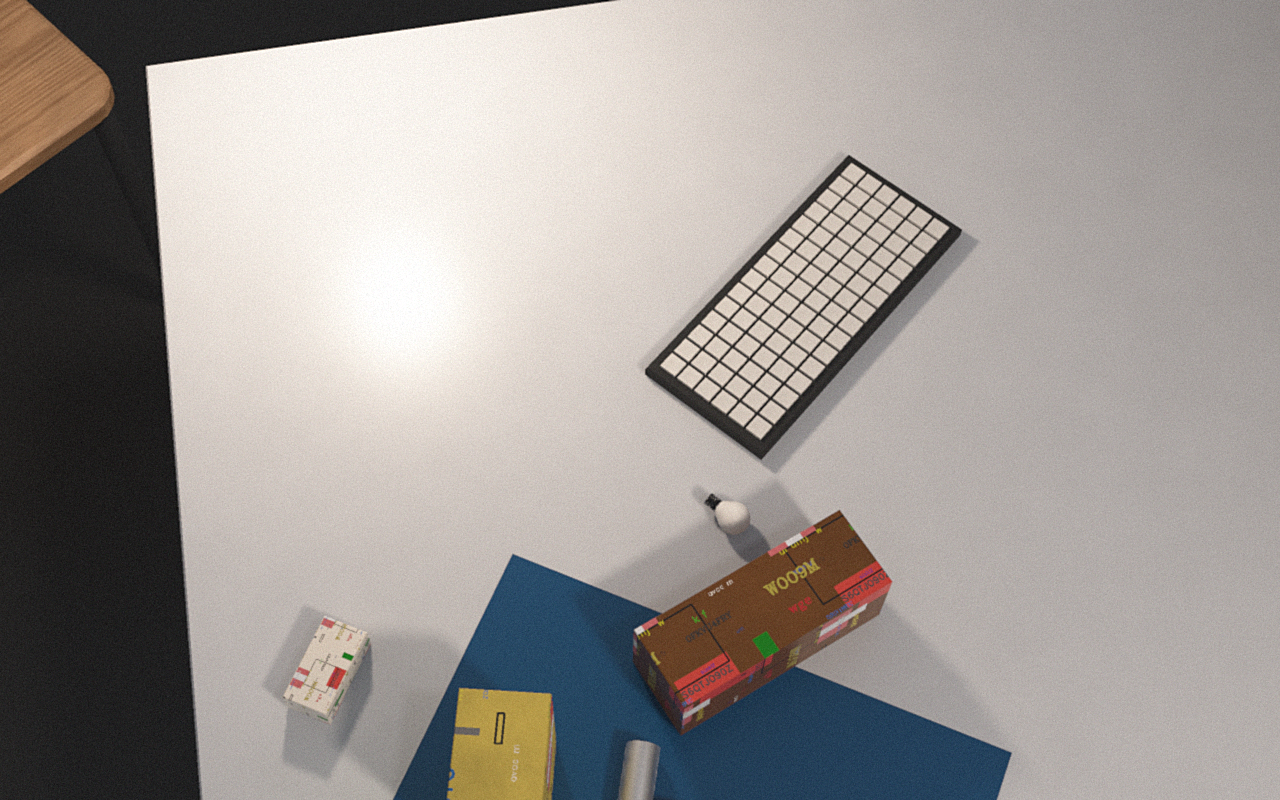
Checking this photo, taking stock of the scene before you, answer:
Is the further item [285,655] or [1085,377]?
[1085,377]

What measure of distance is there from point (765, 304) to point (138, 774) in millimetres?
1002

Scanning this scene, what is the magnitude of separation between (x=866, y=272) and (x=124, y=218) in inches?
48.93

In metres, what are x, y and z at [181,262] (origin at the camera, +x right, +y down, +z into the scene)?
(-0.418, -0.125, 1.544)

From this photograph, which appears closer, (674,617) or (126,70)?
(674,617)

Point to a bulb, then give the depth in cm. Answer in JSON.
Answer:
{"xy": [729, 514], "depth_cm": 140.8}

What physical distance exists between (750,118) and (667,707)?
596 millimetres

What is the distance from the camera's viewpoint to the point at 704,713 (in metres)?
1.331

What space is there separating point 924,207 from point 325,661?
0.679m

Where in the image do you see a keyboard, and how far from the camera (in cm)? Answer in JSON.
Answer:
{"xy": [803, 306], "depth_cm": 151.3}

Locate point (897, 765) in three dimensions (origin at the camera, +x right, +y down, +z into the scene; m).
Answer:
(0.203, 0.289, 1.339)

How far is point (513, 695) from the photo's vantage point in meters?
1.231

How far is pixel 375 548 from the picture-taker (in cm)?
141.8

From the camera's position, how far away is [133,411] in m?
2.217

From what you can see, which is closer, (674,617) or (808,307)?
(674,617)

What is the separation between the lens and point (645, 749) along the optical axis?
1315 mm

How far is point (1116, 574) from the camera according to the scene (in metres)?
1.418

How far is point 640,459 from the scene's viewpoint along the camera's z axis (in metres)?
1.460

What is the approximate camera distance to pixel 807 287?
4.995ft
